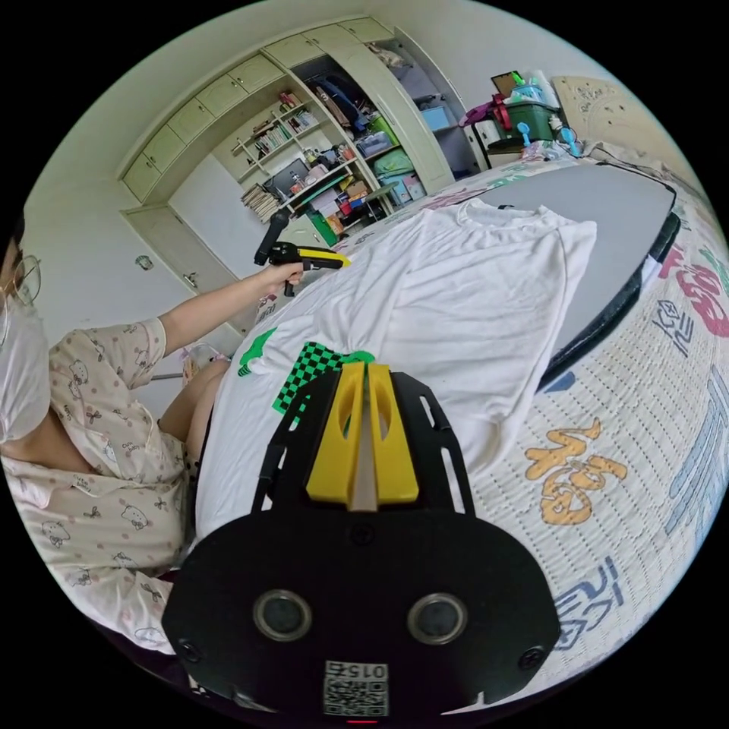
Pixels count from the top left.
deeper of the spot at <333, 219> and the spot at <373, 303>	the spot at <333, 219>
the spot at <193, 259> depth from viewpoint	202cm
camera depth of the spot at <468, 287>	22cm
the spot at <208, 520> or the spot at <401, 394> farther away	the spot at <208, 520>
the spot at <516, 399> depth from viewpoint	12cm
range the spot at <208, 520> to the spot at <468, 287>	48cm
distance the spot at <333, 219> to the spot at <373, 303>	260cm
